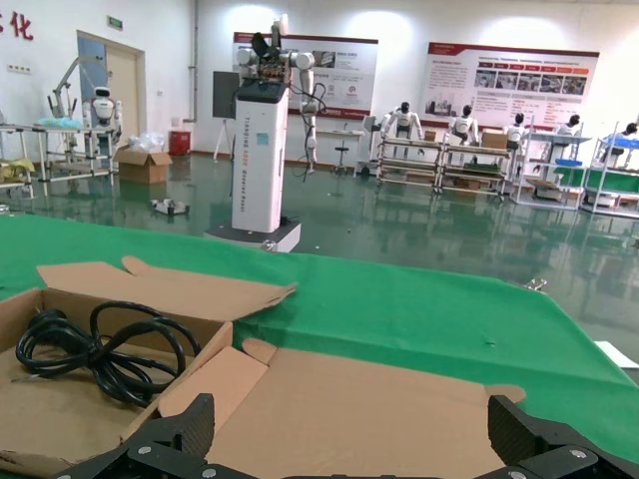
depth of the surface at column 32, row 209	364.2 centimeters.
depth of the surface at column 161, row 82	636.2 centimeters.
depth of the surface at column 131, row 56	591.4 centimeters.
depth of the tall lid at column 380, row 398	39.5 centimeters.
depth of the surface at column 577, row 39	570.7 centimeters.
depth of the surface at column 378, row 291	66.9 centimeters.
